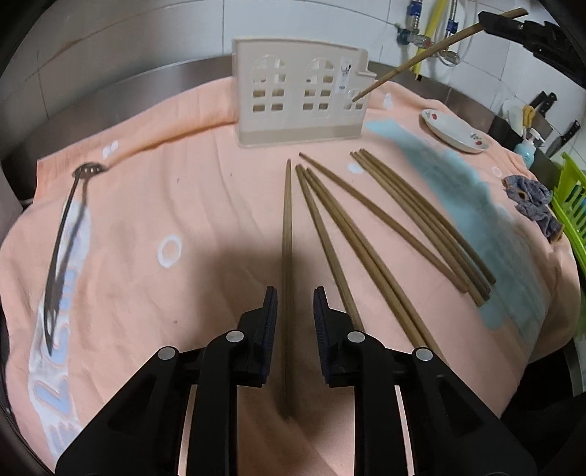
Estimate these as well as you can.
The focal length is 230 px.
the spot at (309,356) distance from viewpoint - 4.9 inches
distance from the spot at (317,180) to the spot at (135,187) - 8.0 inches
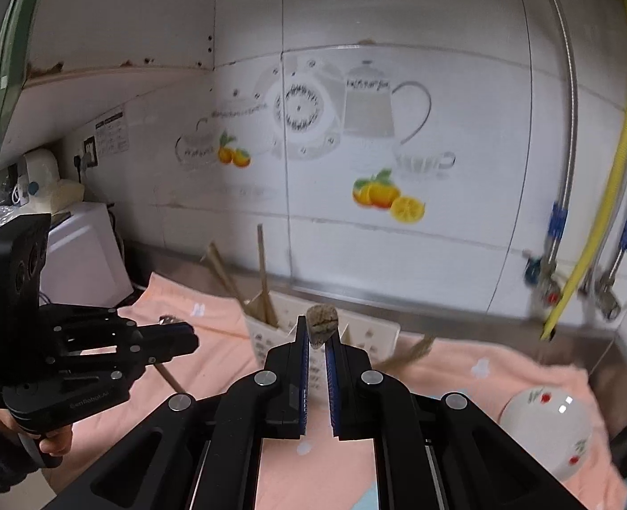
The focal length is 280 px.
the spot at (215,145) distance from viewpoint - 15.9 inches
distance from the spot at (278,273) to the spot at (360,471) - 13.5 inches
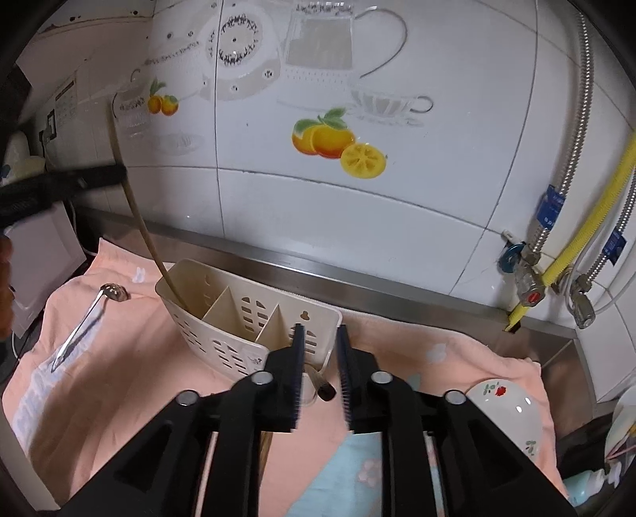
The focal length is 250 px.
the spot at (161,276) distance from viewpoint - 14.3 inches
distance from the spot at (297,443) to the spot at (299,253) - 9.6 inches
